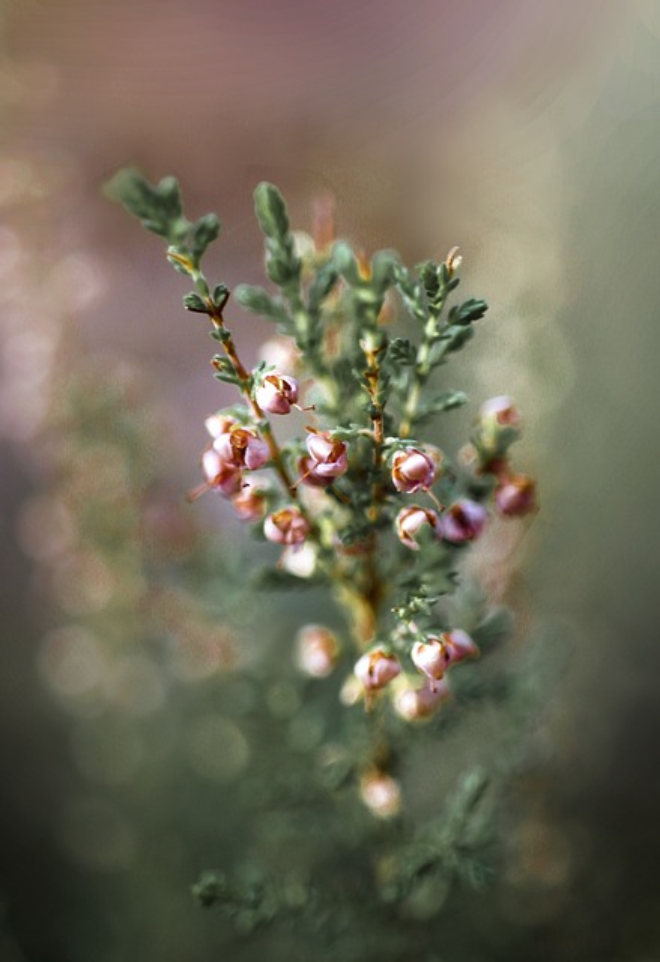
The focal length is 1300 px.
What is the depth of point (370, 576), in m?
0.111
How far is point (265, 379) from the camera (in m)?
0.092
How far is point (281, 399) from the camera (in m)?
0.091
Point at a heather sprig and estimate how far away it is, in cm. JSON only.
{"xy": [354, 445], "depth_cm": 10.1}
